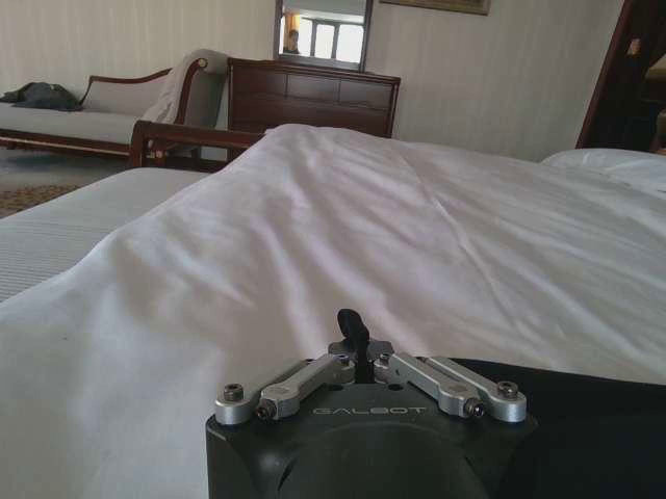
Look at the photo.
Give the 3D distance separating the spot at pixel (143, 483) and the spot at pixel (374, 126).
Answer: 2.91 meters
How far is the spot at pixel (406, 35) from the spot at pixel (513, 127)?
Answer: 1.13 meters
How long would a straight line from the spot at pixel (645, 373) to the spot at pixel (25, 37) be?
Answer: 4.23 meters
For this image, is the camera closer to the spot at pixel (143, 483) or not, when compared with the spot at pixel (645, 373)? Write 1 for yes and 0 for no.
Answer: 1
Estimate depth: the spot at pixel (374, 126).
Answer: 2.87 meters
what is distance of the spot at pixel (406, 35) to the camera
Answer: 3.08 meters
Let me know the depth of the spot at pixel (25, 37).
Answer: 3.12 meters
